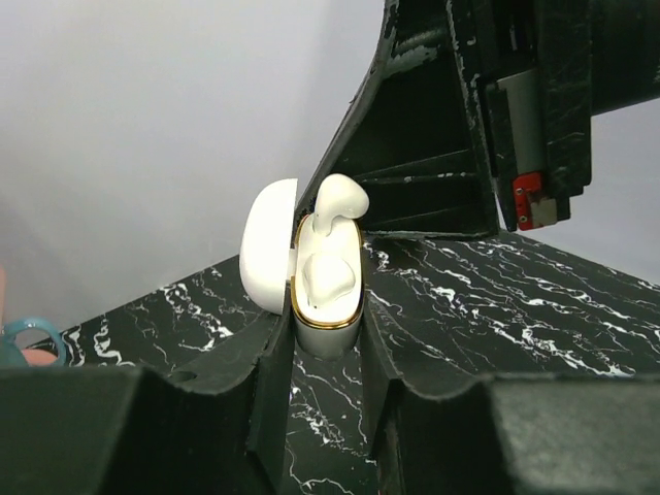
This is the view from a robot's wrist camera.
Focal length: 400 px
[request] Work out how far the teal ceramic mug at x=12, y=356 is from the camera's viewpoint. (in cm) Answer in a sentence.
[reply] In this image, the depth of the teal ceramic mug at x=12, y=356 is roughly 45.2 centimeters.
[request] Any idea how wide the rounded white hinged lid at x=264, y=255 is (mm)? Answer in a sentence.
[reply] The rounded white hinged lid at x=264, y=255 is approximately 15 millimeters in width.
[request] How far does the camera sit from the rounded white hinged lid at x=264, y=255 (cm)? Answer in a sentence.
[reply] The rounded white hinged lid at x=264, y=255 appears at a camera distance of 11.8 centimeters.
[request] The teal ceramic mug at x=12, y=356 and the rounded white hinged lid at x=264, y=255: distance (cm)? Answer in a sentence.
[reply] Measured point to point, the teal ceramic mug at x=12, y=356 and the rounded white hinged lid at x=264, y=255 are 49.3 centimeters apart.
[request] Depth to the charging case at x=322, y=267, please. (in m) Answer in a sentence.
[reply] The charging case at x=322, y=267 has a depth from the camera of 0.121 meters.
